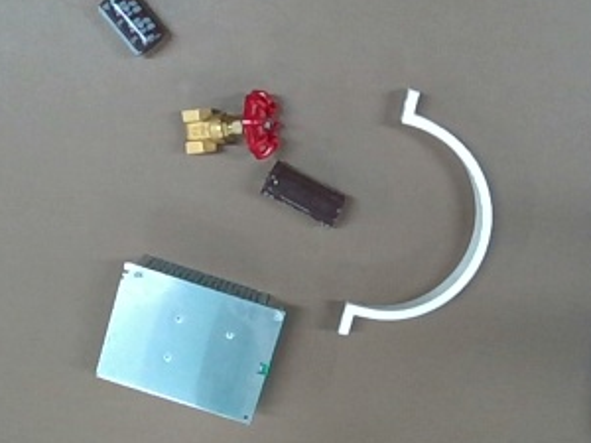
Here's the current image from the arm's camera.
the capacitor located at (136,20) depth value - 22.5 in
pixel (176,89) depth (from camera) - 23.7 in
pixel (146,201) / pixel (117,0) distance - 6.2 in
